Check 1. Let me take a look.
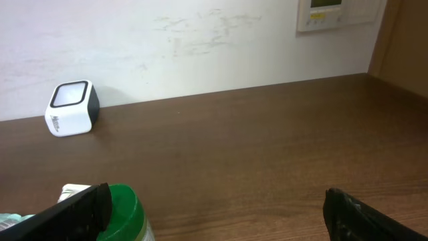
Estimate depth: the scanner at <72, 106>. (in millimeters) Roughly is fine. 476 millimeters
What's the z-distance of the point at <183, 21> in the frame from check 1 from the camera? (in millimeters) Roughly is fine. 533 millimeters
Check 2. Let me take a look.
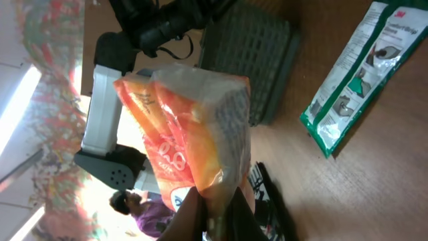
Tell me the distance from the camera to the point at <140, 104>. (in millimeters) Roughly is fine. 97 millimeters
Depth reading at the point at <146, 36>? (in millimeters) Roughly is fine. 403 millimeters
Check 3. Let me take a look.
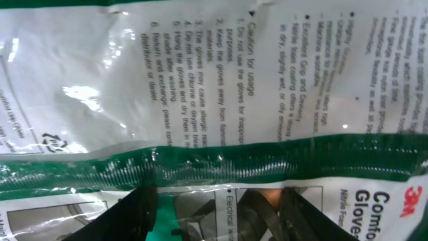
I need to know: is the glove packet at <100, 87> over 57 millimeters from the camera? yes
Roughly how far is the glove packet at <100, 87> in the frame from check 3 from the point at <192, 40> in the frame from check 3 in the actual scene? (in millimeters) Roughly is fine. 38 millimeters
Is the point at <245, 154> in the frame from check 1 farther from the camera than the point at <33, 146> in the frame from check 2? no
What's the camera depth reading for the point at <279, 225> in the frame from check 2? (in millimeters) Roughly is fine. 502 millimeters
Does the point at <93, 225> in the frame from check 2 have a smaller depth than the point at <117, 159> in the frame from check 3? no
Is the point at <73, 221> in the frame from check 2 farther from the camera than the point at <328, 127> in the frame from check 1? yes
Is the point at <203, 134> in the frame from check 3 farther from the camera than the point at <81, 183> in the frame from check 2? no
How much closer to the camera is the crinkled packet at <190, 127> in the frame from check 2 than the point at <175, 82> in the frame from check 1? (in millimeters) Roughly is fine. 527 millimeters
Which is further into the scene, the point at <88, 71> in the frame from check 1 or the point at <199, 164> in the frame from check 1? the point at <88, 71> in the frame from check 1
